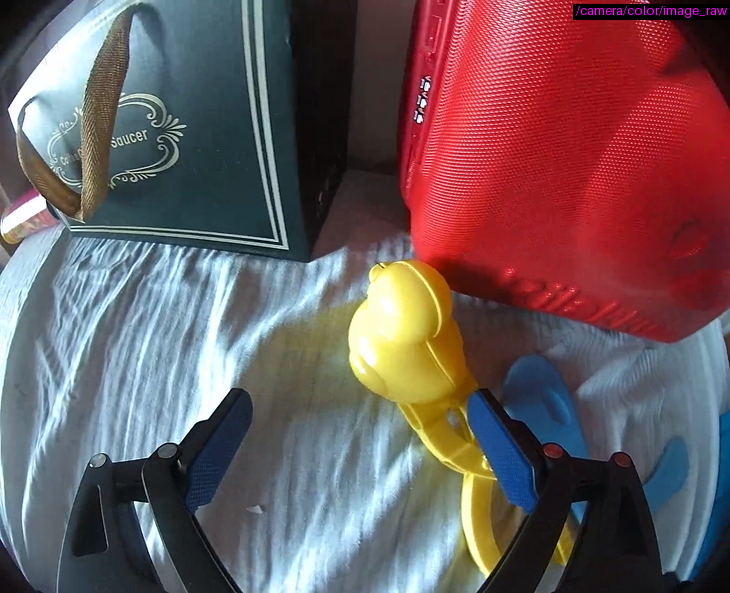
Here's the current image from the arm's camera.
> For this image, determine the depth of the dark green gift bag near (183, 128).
About 3.6 inches
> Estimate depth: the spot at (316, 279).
About 6.2 inches
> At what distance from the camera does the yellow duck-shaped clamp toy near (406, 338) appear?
About 4.0 inches
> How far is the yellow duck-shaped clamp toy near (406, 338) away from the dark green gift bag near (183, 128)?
About 5.5 inches
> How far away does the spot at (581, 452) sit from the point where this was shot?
About 4.3 inches
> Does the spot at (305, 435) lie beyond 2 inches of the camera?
Yes
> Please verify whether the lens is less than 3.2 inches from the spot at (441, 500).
No
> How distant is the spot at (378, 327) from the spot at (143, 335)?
About 5.5 inches
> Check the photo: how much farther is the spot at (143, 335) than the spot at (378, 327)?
About 1.0 inches
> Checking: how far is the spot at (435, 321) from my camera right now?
About 4.0 inches
